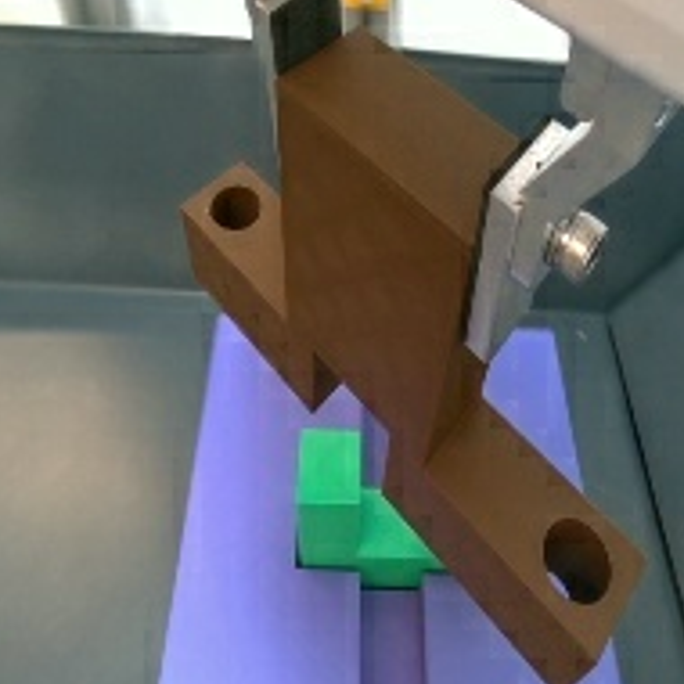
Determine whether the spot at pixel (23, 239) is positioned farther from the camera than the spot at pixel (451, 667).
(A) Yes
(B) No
(A)
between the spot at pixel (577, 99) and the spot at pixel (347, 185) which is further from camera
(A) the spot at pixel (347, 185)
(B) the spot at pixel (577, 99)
(A)
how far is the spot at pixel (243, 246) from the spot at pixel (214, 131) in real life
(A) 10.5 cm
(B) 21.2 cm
(B)
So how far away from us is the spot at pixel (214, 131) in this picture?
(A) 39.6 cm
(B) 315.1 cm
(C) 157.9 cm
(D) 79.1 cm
(A)
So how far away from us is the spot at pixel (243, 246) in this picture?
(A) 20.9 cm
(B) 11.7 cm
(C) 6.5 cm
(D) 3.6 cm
(A)
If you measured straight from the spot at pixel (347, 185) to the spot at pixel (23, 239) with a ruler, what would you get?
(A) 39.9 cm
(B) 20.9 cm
(A)
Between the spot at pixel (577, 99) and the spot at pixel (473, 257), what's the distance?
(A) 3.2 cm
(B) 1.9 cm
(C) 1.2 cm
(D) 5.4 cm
(A)
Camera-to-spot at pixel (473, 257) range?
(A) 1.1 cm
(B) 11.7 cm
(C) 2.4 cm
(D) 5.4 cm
(B)
